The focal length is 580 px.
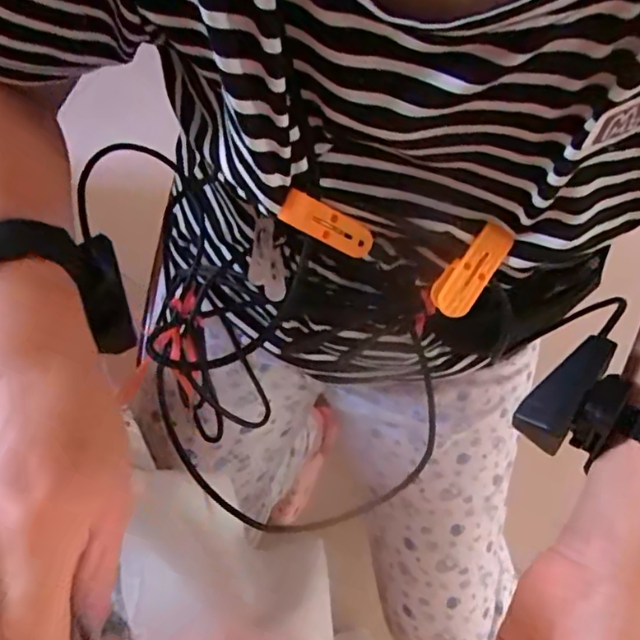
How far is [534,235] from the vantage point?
312 mm

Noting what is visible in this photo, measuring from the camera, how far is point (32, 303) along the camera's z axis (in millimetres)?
268

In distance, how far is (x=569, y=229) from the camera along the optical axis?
299 mm

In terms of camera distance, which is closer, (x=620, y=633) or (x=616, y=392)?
(x=620, y=633)

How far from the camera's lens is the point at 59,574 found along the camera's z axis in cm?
19.6

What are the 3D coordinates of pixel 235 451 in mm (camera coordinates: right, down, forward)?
(-83, 130, 574)

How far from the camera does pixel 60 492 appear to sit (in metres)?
0.205

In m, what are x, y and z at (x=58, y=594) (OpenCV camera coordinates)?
(-0.087, 0.092, 0.193)

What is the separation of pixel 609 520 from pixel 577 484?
0.749 meters

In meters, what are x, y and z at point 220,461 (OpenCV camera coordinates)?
(-0.097, 0.140, 0.570)

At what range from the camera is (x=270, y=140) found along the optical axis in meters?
0.281

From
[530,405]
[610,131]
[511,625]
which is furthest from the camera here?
[530,405]

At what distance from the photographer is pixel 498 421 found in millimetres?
557

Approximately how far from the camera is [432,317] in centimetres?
41.9

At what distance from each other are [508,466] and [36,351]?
0.470m

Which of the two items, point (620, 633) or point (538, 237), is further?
point (538, 237)

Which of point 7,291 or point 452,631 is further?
point 452,631

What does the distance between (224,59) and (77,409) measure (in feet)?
0.519

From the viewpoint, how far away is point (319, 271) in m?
0.422

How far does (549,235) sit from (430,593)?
0.400 metres

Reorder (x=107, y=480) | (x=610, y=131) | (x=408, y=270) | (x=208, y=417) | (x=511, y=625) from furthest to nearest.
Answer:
(x=208, y=417)
(x=408, y=270)
(x=511, y=625)
(x=610, y=131)
(x=107, y=480)

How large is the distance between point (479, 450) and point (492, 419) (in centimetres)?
3.2

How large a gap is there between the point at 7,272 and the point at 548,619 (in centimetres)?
30.3
